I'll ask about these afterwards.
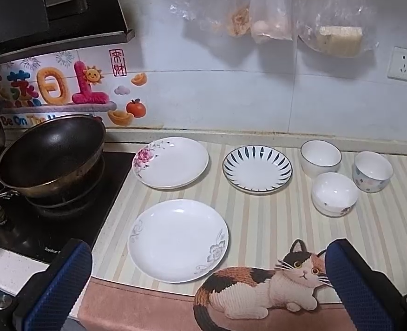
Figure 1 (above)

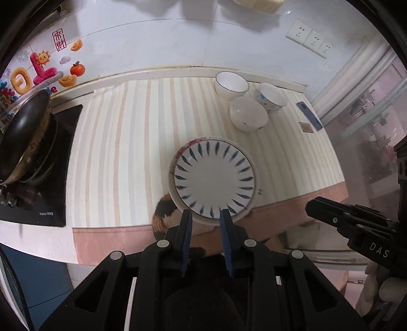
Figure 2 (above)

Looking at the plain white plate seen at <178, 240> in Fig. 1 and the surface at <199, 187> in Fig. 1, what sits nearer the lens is the plain white plate seen at <178, 240> in Fig. 1.
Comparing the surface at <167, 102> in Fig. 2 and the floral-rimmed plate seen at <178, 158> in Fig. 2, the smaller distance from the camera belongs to the floral-rimmed plate seen at <178, 158> in Fig. 2.
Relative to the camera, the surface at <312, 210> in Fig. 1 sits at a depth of 63.4 centimetres.
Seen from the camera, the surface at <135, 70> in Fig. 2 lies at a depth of 41.1 centimetres.
